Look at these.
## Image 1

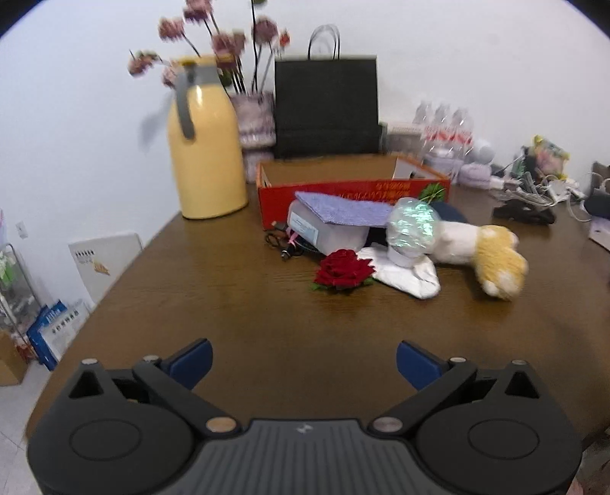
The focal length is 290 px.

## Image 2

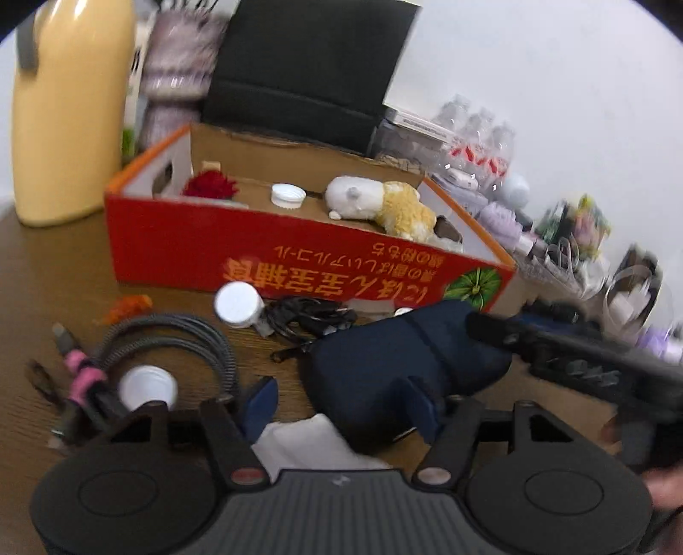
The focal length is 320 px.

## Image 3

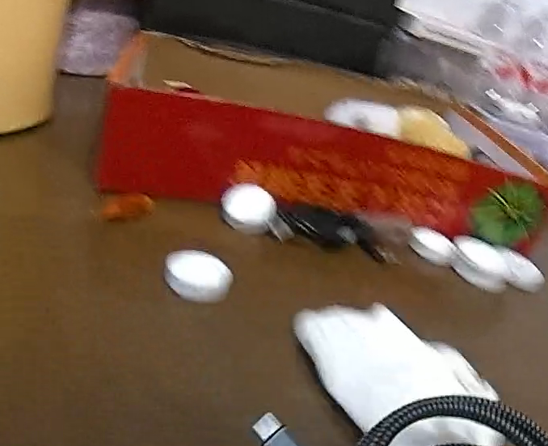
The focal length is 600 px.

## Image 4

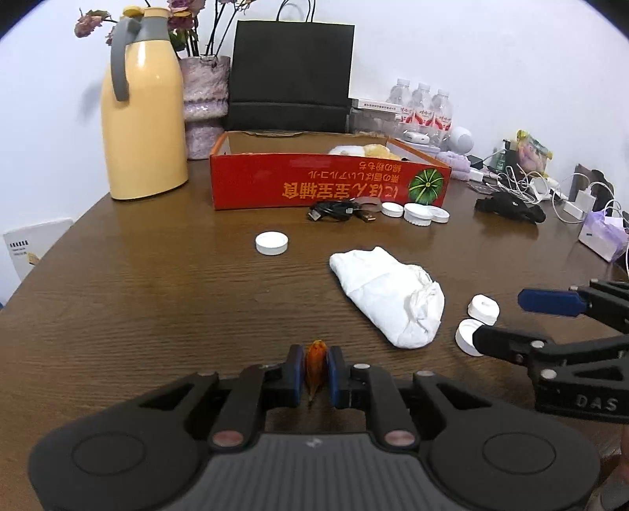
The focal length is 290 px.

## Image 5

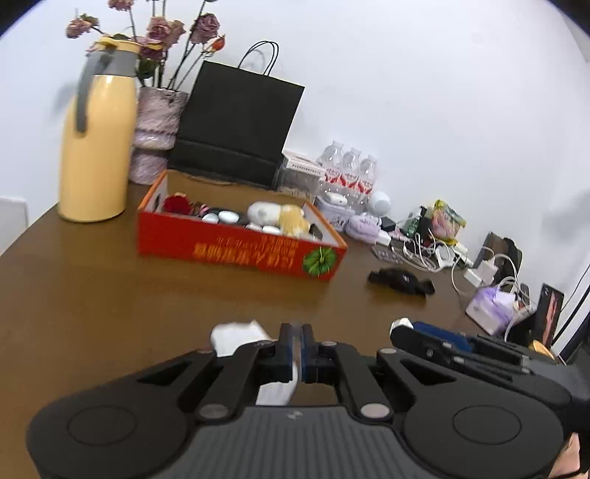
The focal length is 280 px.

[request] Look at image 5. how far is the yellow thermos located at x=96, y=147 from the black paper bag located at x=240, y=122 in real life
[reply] 33.3 cm
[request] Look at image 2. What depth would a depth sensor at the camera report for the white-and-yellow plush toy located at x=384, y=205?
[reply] 35.1 cm
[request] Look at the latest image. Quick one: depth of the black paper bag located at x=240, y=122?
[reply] 54.7 cm
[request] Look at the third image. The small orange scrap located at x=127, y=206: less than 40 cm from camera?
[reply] Yep
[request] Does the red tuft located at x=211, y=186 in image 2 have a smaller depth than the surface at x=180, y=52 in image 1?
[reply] Yep
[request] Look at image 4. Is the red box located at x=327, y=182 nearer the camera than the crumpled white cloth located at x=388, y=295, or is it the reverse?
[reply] The crumpled white cloth
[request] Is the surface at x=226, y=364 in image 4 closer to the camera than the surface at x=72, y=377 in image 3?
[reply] Yep
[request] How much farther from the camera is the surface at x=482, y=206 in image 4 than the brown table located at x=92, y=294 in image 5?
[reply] 17.7 cm
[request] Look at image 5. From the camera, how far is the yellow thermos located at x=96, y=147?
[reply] 30.6 cm
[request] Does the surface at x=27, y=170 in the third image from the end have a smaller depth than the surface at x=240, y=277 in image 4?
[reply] Nope
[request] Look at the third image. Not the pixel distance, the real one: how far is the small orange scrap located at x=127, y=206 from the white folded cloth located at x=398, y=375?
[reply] 18.8 cm
